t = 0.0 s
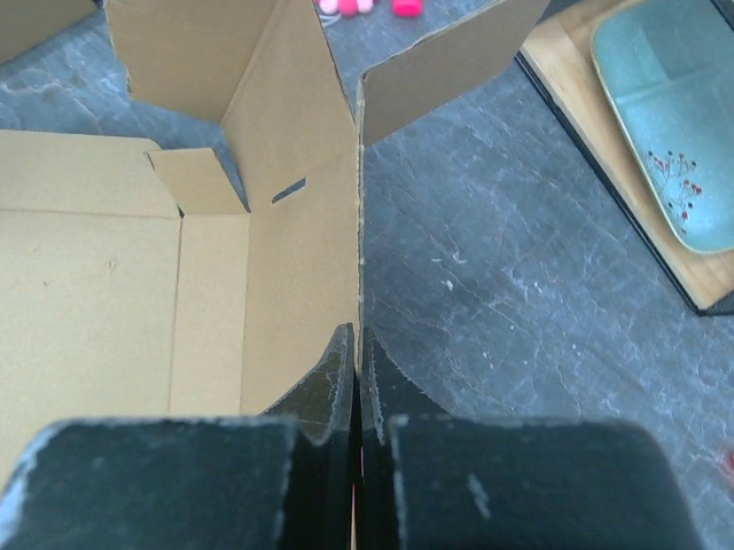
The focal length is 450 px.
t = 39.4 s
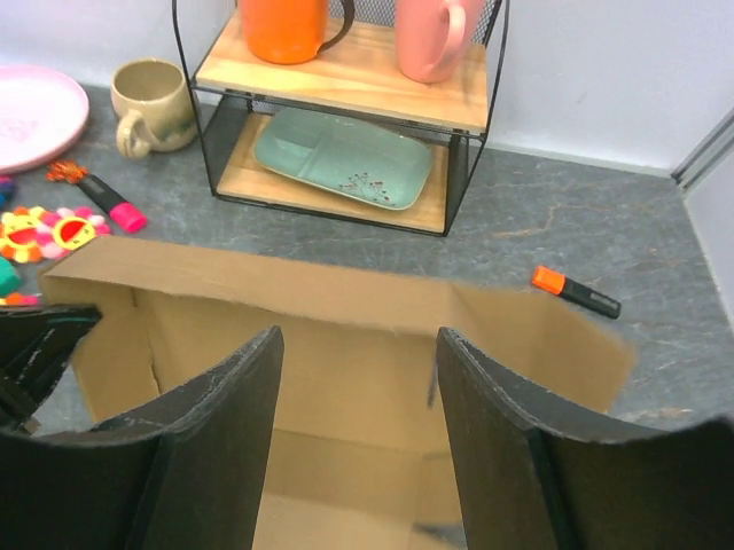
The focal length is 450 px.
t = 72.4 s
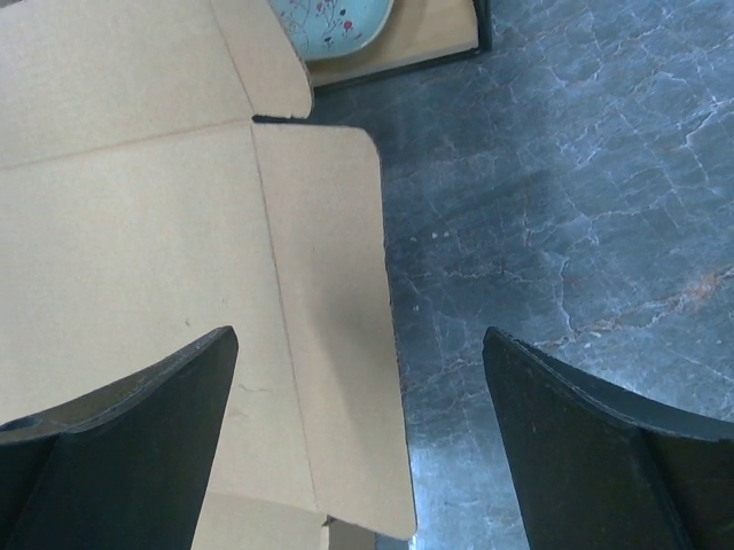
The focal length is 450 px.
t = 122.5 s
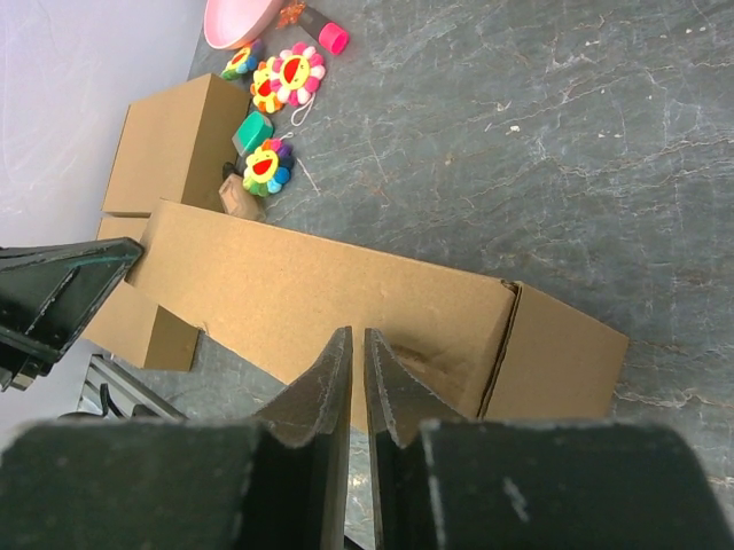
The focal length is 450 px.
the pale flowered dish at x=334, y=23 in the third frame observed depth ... 282mm
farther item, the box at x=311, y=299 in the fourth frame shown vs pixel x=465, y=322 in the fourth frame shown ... the box at x=311, y=299 in the fourth frame shown
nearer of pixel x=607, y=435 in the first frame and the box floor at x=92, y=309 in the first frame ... pixel x=607, y=435 in the first frame
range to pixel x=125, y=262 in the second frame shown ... 289mm
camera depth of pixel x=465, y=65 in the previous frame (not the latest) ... 272mm
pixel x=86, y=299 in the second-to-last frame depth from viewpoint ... 241mm
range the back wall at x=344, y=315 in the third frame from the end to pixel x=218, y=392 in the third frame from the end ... 159mm
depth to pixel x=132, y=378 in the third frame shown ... 101mm
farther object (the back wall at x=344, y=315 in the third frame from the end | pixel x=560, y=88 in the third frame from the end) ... pixel x=560, y=88 in the third frame from the end
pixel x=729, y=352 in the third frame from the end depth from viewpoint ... 518mm
